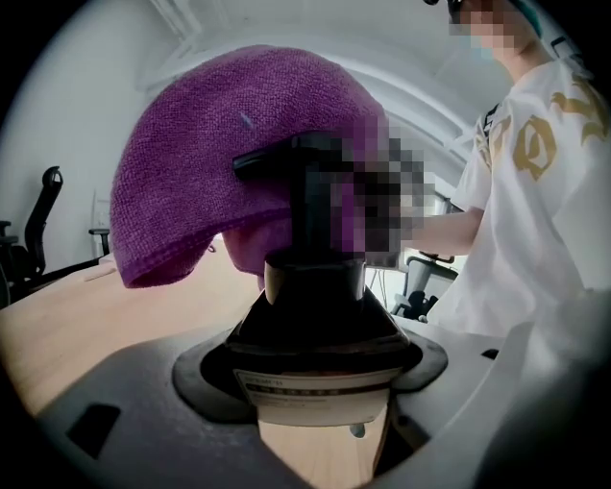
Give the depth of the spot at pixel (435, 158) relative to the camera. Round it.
approximately 93 centimetres
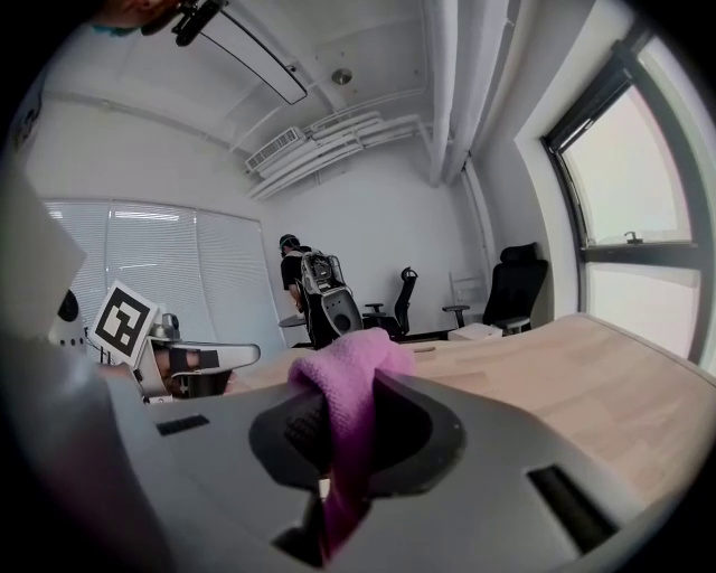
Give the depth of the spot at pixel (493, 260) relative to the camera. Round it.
approximately 139 centimetres
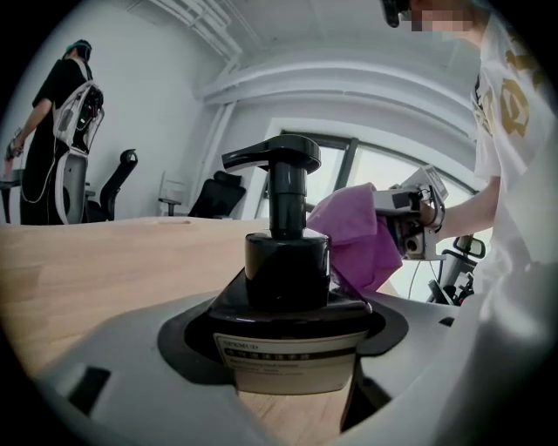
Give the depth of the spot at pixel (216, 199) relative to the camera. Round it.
approximately 131 centimetres
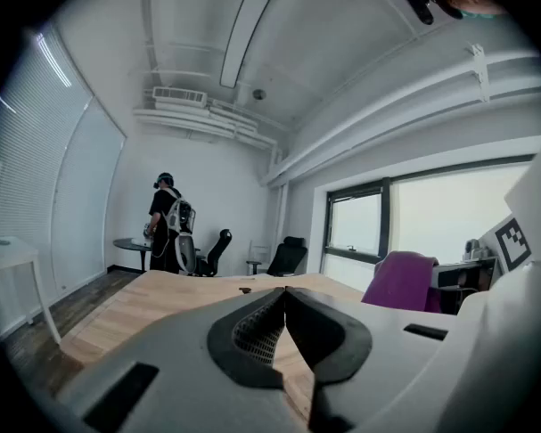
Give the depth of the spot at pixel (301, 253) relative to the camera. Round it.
approximately 181 centimetres
